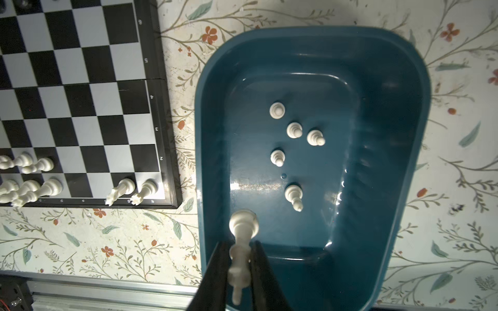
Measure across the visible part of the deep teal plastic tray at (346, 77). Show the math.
Physical size ≈ 16.5 cm
Edge pixels: (196, 168), (414, 168)
Size in the image = 414 - 196 = 218 px
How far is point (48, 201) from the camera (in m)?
0.23
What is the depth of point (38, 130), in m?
0.21
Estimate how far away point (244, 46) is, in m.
0.12
